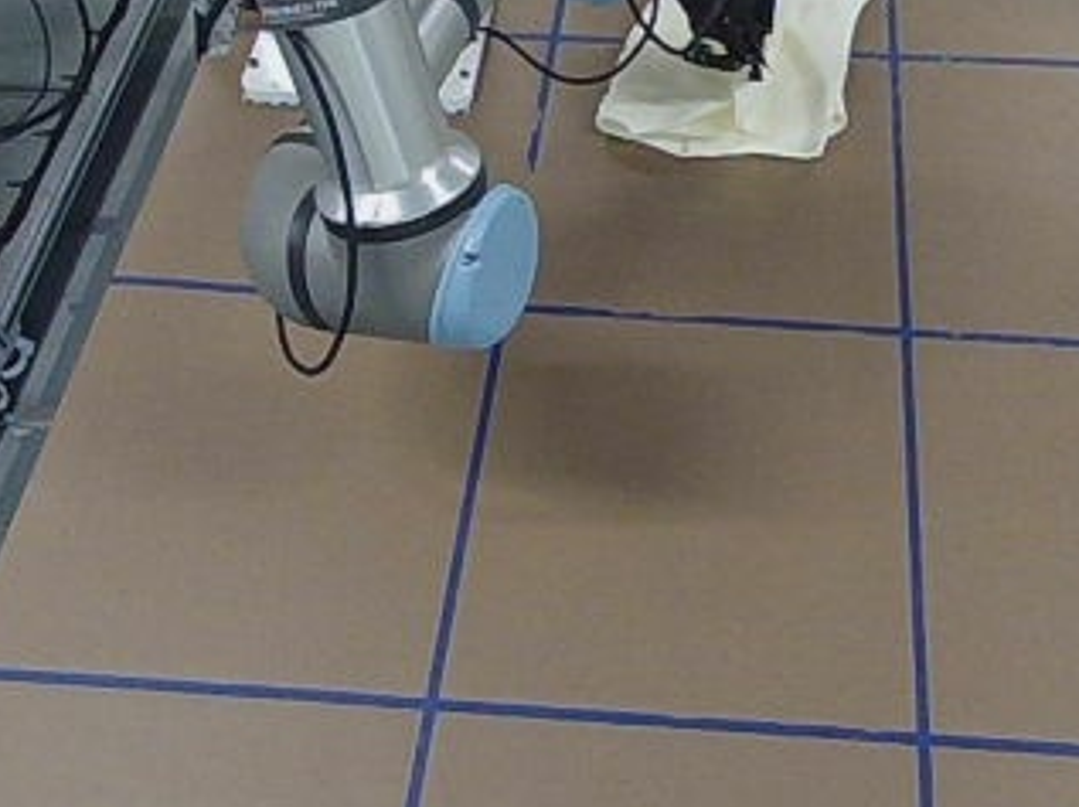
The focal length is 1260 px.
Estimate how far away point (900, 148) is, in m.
1.384
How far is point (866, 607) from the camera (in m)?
1.074
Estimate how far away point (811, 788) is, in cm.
98.5
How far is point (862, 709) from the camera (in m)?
1.020
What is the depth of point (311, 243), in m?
0.869
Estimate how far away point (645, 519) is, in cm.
111.6
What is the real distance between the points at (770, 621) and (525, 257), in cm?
38.9
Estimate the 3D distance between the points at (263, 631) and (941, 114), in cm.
89.2
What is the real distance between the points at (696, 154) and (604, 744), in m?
0.645
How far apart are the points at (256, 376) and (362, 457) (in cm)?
14.9
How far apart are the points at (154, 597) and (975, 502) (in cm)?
72.0
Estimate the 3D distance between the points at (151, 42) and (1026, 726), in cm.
234.4
